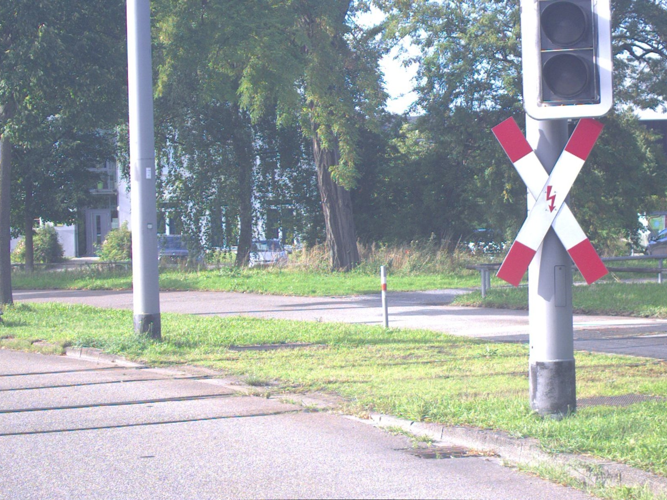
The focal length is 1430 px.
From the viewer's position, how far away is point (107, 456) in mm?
9851

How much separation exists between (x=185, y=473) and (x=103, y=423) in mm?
2665

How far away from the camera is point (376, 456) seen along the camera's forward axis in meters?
9.77

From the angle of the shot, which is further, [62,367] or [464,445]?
[62,367]

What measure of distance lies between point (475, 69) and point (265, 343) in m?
19.3

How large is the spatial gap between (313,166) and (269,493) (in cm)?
3220

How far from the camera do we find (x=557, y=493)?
27.0 ft

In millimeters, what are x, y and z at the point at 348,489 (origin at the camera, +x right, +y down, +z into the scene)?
(88, 1404, 8435)

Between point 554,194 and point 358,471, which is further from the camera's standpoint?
point 554,194

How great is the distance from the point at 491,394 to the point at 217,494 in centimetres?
496

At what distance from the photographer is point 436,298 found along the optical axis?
27416 mm

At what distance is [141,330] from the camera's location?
19.9 metres

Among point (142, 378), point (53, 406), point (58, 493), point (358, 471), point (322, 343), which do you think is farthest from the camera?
point (322, 343)

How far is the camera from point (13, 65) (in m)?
22.7

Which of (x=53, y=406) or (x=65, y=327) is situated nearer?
(x=53, y=406)

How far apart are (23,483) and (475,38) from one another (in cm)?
2939

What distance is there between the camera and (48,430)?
1120 cm

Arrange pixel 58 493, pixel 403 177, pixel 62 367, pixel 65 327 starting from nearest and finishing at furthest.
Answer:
pixel 58 493 < pixel 62 367 < pixel 65 327 < pixel 403 177

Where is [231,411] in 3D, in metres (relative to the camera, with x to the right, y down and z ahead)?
(-0.86, 1.37, 12.20)

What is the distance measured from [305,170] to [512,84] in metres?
6.64

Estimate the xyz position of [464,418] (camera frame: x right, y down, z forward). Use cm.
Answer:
(99, 127, 1079)

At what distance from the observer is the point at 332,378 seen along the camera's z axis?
14301 mm

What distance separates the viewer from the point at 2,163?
21.9 m
